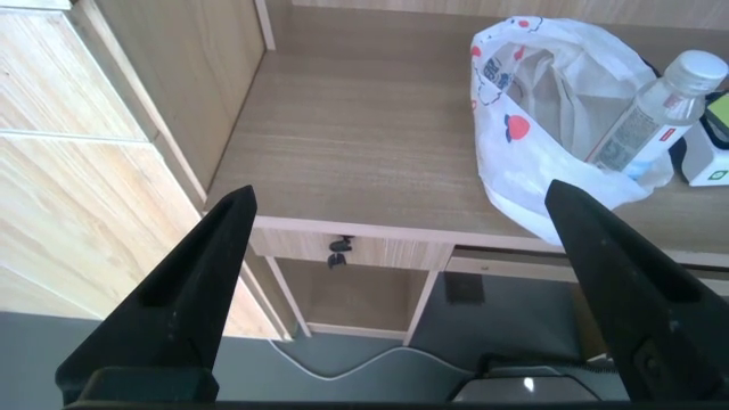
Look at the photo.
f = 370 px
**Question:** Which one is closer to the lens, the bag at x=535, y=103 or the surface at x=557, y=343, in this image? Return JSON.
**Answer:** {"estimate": "bag at x=535, y=103"}

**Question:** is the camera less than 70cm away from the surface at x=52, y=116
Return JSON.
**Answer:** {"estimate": true}

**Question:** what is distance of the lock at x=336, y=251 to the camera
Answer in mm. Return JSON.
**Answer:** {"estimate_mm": 497}

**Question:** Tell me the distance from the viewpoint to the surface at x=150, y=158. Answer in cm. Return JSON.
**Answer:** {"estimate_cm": 39}

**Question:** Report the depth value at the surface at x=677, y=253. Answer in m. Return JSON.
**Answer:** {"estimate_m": 0.45}

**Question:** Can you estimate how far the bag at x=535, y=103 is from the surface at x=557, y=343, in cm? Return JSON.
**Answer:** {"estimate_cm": 79}

